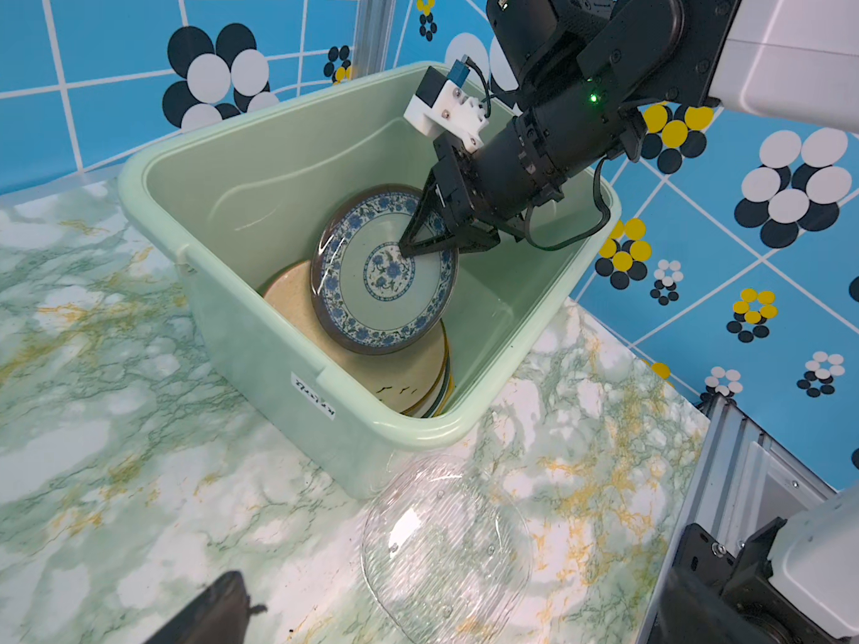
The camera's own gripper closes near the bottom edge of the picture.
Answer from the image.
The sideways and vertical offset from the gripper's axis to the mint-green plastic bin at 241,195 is 16 cm left and 4 cm up.
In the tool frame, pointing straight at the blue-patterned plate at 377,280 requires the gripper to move down.
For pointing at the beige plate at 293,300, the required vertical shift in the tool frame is down.
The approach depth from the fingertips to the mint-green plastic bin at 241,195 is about 28 cm.
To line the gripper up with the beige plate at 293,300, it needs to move 14 cm left.
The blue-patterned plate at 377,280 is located 32 cm from the end effector's fingertips.
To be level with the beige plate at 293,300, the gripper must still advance 31 cm.
